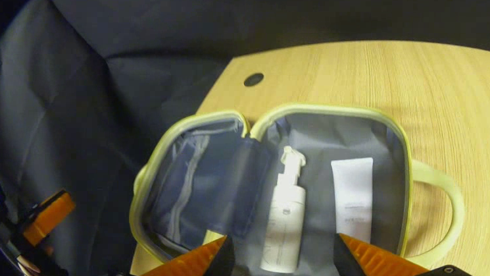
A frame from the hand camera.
> gripper aperture needed for the bottle at pixel (280, 253)?
Around 42 mm across.
> Along the viewing direction, how far away is the bottle at pixel (280, 253)?
Maybe 218 mm.
